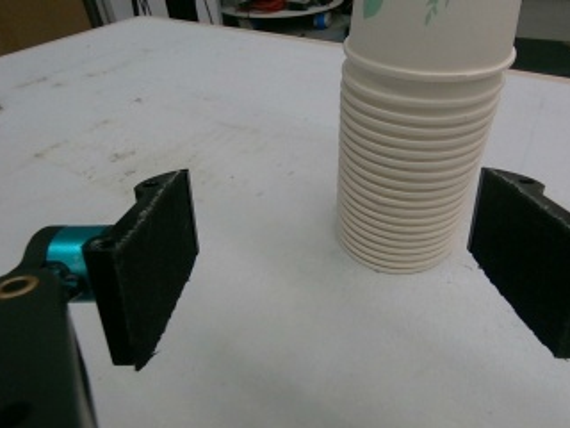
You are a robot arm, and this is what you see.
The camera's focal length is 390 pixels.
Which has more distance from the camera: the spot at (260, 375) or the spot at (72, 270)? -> The spot at (260, 375).
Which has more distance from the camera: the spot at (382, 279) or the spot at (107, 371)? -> The spot at (382, 279).
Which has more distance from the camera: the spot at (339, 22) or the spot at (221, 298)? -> The spot at (339, 22).
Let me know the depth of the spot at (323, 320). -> Approximately 19.3cm.
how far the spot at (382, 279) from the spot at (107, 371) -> Approximately 14.2cm.
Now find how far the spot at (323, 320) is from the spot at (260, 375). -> Approximately 4.0cm.
